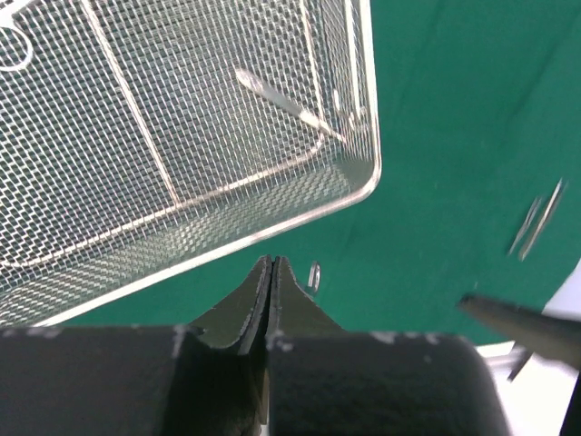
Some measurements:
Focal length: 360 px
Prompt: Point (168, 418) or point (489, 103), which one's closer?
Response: point (168, 418)

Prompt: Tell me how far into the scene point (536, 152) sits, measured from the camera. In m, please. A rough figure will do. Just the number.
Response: 0.46

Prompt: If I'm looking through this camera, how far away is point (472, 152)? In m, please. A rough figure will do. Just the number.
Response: 0.42

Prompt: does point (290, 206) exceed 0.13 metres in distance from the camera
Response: yes

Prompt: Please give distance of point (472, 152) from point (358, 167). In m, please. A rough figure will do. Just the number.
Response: 0.19

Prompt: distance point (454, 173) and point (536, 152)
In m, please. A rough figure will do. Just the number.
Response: 0.13

